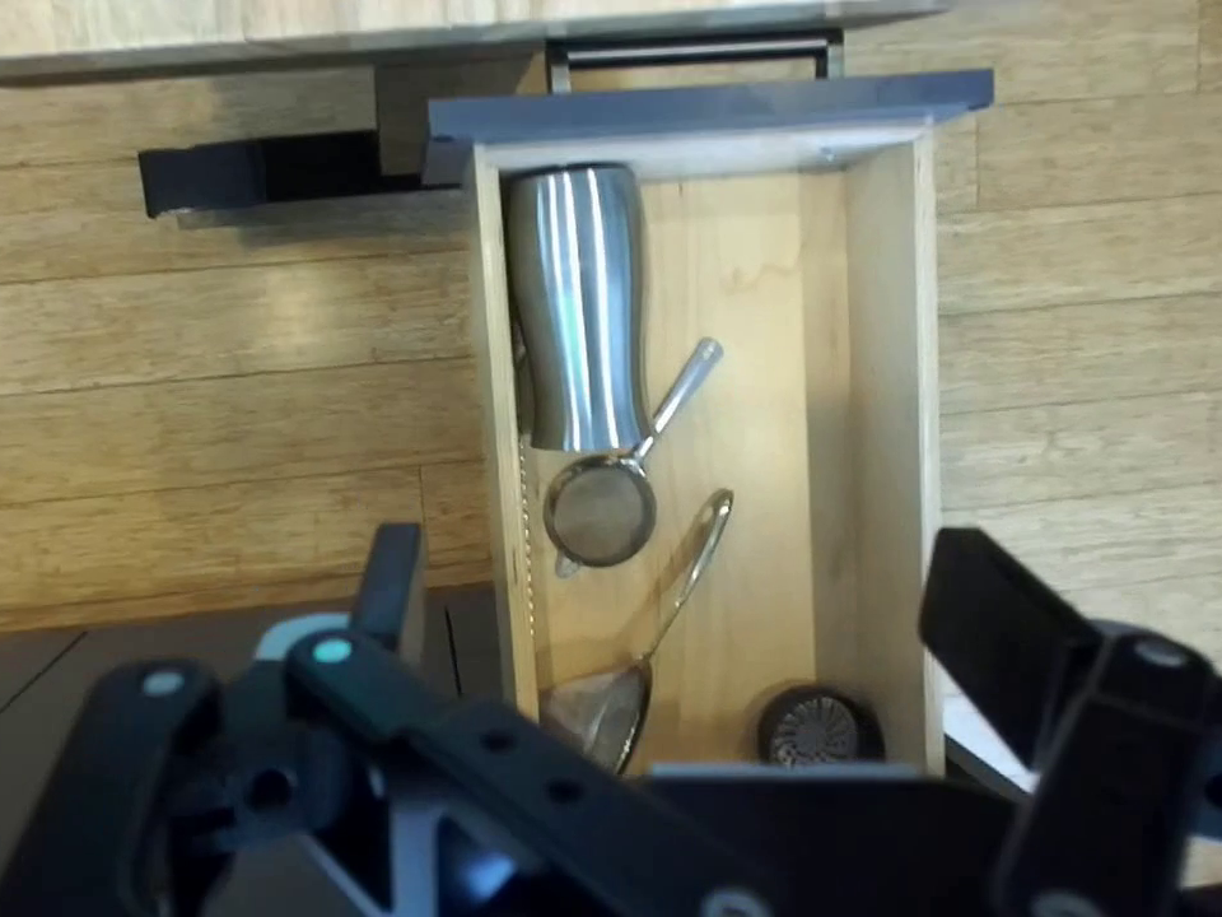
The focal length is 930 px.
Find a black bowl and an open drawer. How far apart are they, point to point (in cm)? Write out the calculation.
Black bowl: at (812, 730), depth ≈ 64.9 cm
Open drawer: at (891, 422), depth ≈ 60.5 cm
Difference in the image plane ≈ 21.5 cm
Depth difference = 64.9 − 60.5 = 4.4 cm
Straight-line distance = √(difference in the image plane² + depth difference²) = √(21.5² + 4.4²) = 21.9 cm
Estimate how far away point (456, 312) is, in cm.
131.6
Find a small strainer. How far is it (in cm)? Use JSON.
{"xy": [600, 513], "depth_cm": 62.9}
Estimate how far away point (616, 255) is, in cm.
57.5
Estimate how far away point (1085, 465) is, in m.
1.289
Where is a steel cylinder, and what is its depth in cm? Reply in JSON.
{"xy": [581, 305], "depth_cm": 57.2}
